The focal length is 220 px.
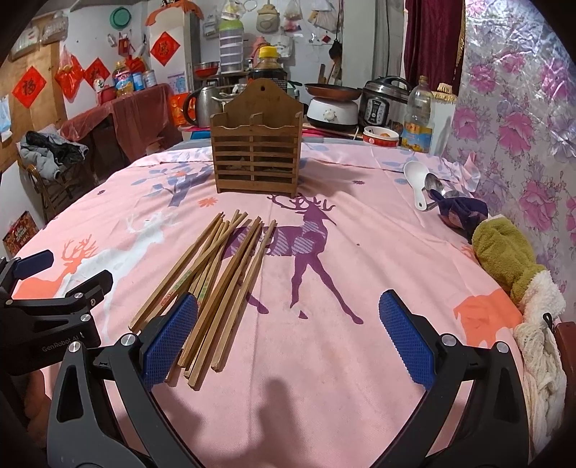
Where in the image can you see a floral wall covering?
(522,126)

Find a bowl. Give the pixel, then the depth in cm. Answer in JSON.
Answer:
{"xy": [380, 137], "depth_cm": 59.1}

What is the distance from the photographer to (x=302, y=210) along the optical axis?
0.33m

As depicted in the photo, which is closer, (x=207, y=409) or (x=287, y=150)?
(x=207, y=409)

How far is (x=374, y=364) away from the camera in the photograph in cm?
14.0

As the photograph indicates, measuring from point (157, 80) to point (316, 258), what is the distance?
2805mm

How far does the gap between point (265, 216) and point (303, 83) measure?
7.736 ft

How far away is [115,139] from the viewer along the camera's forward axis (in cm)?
122.0

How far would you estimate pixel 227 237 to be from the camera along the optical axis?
268 millimetres

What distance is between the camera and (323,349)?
15.6cm

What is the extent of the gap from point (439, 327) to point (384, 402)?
91mm

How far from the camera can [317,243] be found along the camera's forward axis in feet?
0.86

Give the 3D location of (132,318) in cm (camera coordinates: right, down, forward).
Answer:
(-15.1, 8.5, 16.2)

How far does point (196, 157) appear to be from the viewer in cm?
54.1

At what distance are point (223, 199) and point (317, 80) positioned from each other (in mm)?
2315

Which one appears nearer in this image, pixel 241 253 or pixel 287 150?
pixel 241 253

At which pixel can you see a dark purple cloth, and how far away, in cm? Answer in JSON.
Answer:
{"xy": [461, 212], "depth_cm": 25.7}

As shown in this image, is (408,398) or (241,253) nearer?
(408,398)

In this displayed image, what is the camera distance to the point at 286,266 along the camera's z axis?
0.23 m

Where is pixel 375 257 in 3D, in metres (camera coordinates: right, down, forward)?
(0.100, 0.032, 0.240)
